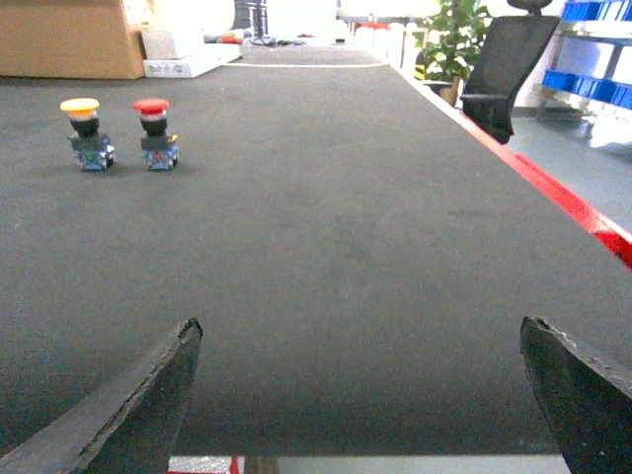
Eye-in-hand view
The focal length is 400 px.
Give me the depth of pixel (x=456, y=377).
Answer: 237 mm
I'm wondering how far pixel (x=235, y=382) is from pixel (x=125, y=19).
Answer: 1119 mm
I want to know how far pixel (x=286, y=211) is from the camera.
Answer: 393 mm
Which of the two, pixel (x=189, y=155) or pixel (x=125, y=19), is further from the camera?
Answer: pixel (x=125, y=19)
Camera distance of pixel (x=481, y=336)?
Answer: 254 mm
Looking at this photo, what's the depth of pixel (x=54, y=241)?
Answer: 338 mm
